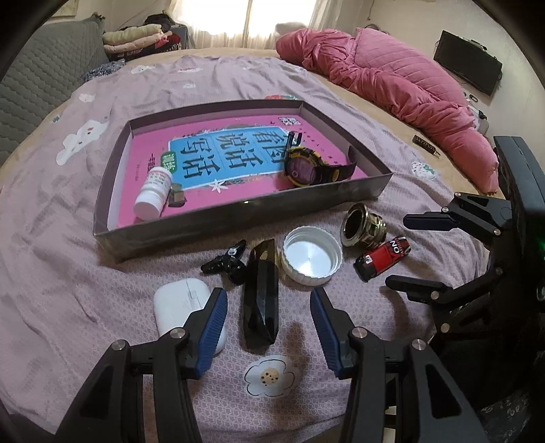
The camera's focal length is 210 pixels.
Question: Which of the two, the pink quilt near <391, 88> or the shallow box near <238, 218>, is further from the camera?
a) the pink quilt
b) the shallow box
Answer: a)

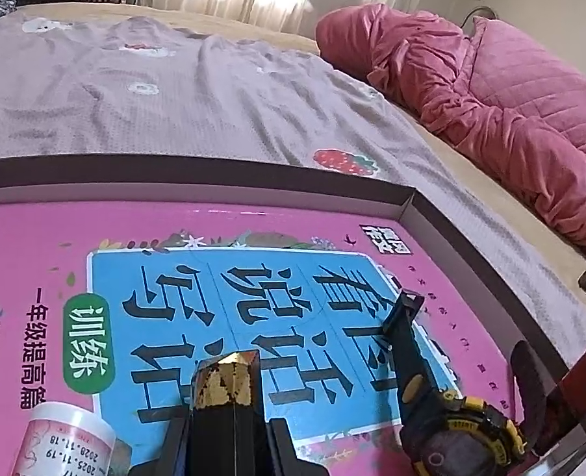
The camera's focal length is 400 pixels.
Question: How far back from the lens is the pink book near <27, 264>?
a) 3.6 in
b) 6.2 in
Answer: b)

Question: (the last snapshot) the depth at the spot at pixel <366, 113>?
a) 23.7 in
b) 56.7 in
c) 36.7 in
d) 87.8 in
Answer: a)

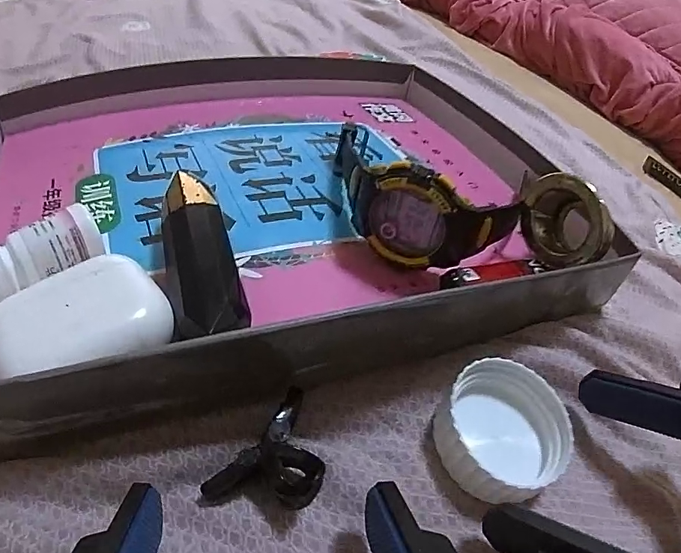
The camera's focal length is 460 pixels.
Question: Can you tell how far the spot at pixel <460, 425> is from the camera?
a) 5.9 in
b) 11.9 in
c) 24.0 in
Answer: a)

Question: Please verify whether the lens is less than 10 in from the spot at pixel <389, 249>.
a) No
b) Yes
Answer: b)

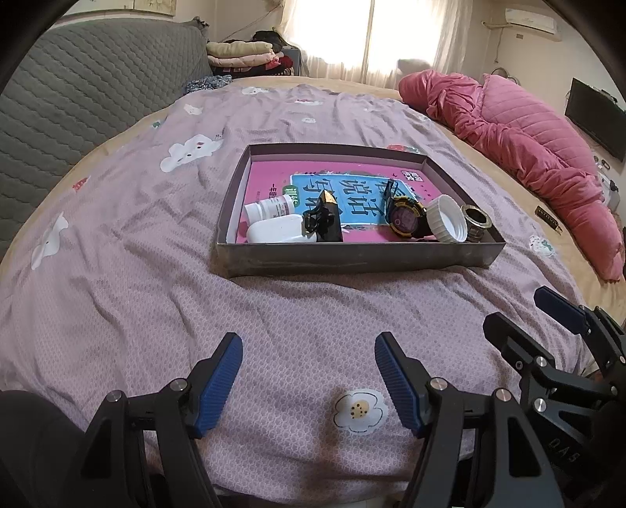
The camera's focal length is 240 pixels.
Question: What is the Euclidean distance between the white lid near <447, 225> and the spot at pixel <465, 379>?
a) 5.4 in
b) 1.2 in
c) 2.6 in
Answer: a)

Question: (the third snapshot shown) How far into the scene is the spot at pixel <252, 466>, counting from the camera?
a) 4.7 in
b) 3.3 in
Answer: a)

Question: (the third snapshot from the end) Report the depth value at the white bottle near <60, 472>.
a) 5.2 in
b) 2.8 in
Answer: b)

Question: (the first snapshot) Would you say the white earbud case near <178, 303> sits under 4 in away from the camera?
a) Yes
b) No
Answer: b)

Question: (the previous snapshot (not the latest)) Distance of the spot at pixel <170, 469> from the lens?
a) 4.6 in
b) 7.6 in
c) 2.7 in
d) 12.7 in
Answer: a)

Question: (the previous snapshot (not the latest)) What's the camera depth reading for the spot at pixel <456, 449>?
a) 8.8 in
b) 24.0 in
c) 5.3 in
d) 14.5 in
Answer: c)

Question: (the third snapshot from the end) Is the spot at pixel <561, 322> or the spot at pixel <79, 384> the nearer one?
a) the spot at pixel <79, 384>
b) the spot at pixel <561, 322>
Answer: a)

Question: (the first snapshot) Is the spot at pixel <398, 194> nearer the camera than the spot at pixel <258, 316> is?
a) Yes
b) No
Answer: b)

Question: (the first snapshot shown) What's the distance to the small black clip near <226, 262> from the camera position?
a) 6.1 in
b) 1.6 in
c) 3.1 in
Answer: a)

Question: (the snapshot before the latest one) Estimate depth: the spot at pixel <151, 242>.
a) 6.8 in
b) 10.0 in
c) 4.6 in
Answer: a)

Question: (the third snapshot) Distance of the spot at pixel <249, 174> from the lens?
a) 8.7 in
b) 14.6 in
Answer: a)

